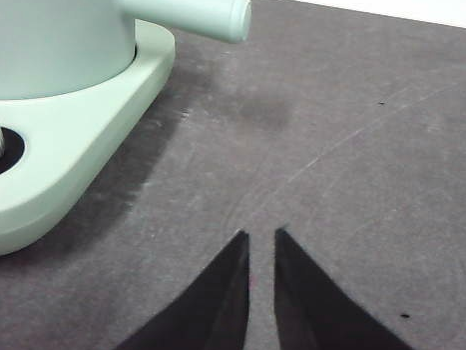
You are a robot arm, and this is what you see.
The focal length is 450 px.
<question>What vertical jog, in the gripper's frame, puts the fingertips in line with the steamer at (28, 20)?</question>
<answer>Up: 4.2 cm</answer>
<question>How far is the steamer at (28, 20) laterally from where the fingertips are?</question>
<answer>Left: 13.0 cm</answer>
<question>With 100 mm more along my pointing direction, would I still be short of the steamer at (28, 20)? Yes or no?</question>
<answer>Yes</answer>
